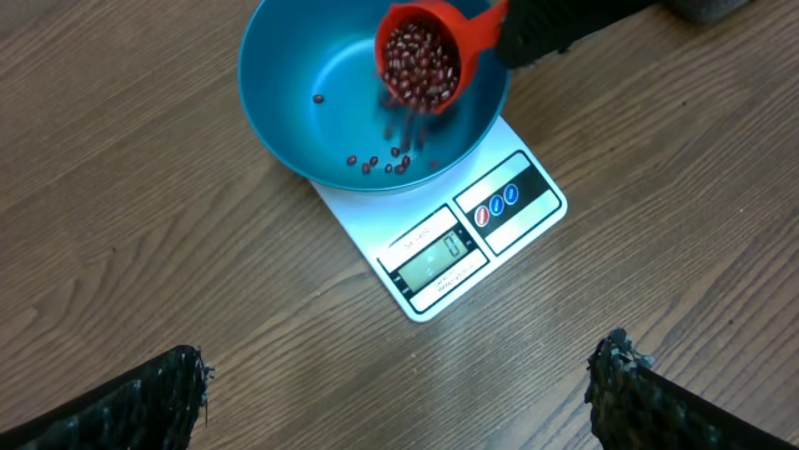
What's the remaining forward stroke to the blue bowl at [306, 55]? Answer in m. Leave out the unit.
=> 0.255
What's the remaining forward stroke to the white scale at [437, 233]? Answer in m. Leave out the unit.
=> 0.203
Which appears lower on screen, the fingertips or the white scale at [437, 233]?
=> The fingertips
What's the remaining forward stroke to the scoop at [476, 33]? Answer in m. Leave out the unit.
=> 0.166
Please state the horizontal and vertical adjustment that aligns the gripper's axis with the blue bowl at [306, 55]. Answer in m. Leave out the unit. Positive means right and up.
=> (-0.070, 0.053)
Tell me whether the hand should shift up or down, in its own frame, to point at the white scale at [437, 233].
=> down
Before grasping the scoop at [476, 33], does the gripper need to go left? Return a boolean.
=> False
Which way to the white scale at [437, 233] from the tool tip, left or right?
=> right
